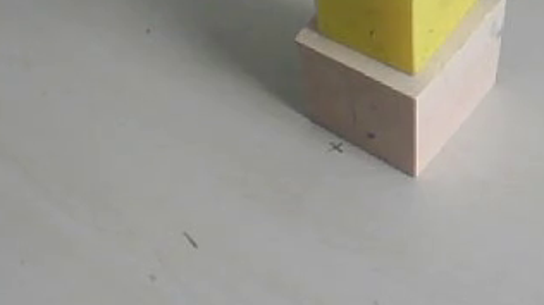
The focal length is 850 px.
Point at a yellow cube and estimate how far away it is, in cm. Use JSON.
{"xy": [395, 14], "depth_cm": 40.7}
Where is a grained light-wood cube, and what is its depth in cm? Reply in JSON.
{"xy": [395, 116], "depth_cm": 45.8}
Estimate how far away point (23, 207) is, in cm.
54.8
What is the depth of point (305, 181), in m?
0.511
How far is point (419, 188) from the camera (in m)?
0.493
